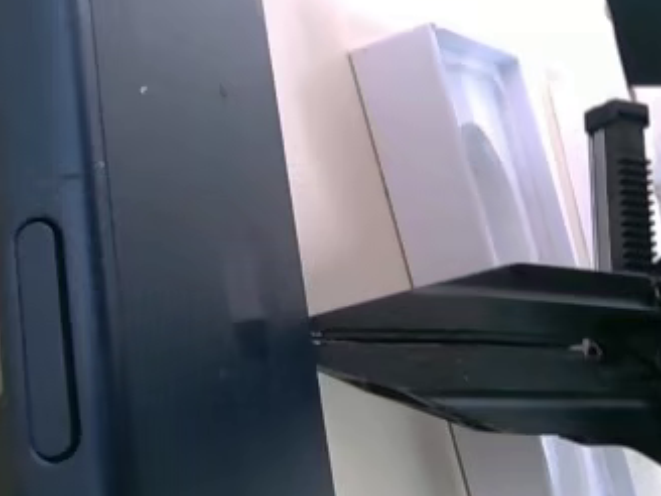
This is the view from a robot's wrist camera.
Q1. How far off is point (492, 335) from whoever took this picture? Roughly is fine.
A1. about 14 centimeters

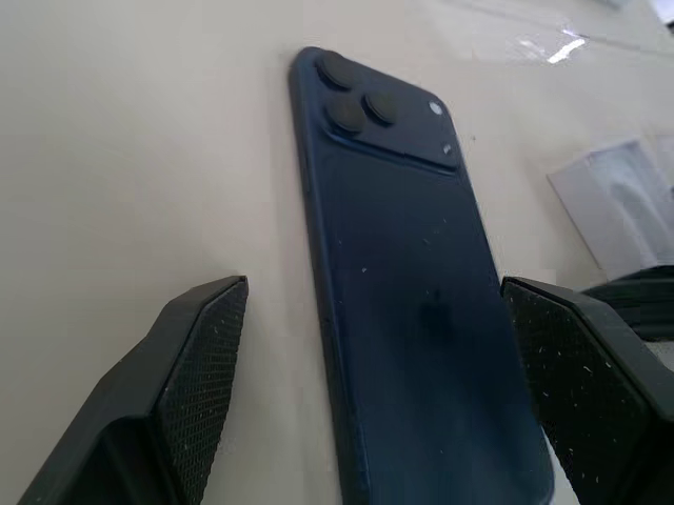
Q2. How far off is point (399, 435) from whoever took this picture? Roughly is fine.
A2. about 10 centimeters

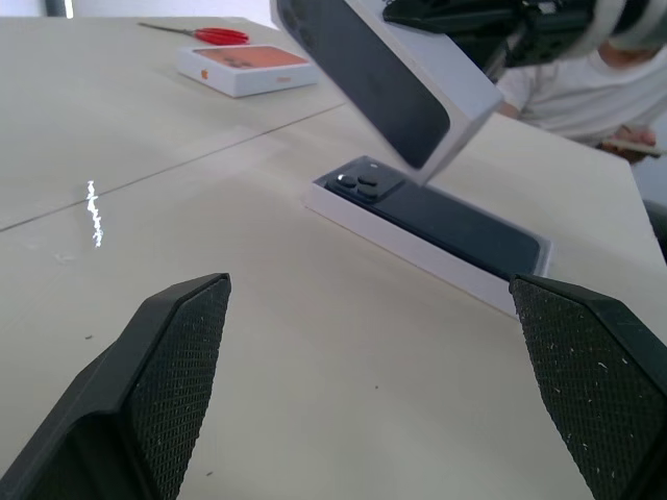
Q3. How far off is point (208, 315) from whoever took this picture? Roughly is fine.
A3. about 9 centimeters

